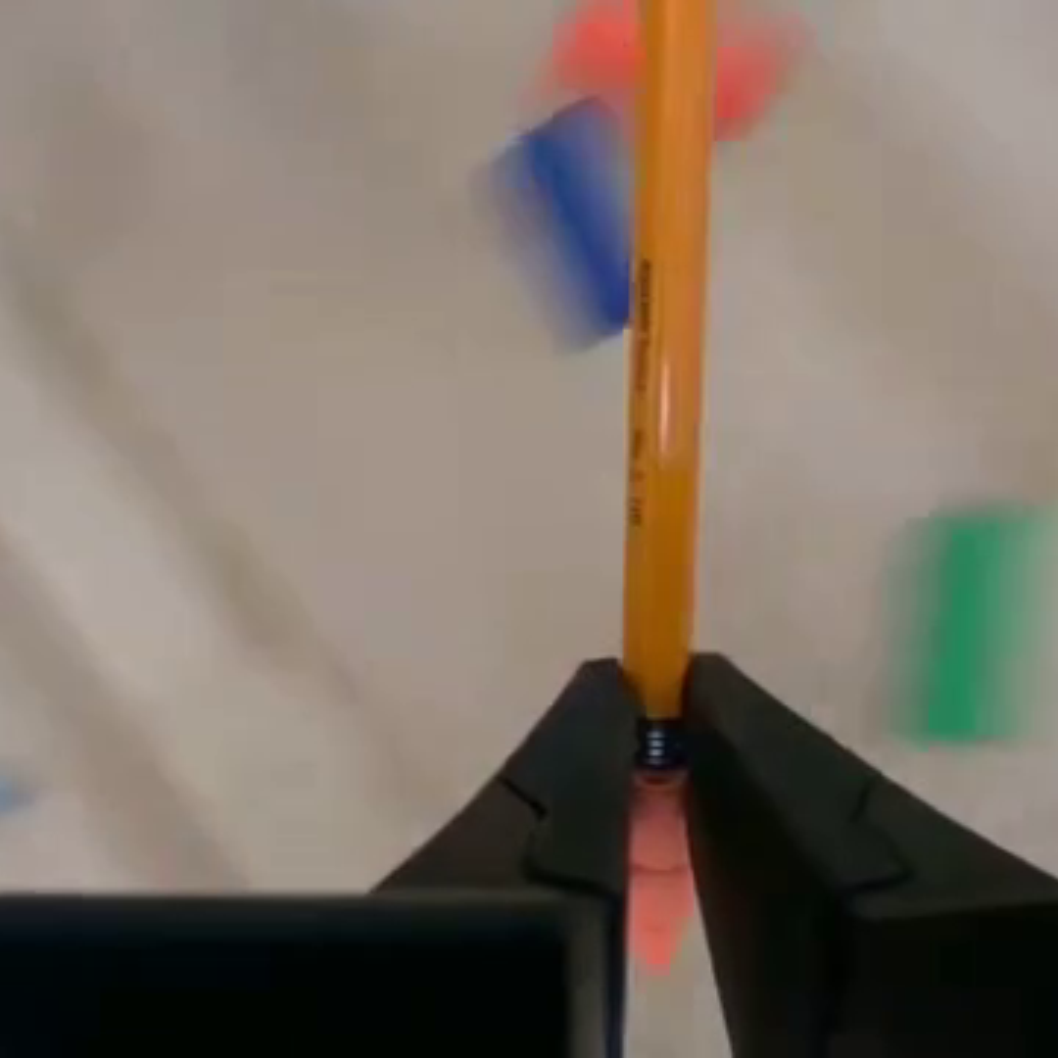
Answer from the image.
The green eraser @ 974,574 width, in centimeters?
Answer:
My estimate is 2.8 cm.
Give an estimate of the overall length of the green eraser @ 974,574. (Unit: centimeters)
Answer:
I'd say 5.2 cm.
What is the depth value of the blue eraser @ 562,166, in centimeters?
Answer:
Roughly 22.6 cm from the viewpoint.
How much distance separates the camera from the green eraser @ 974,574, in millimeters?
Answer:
Estimated at 210 mm.
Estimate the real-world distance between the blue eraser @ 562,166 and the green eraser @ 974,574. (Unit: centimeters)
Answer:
About 13.4 cm, straight-line.
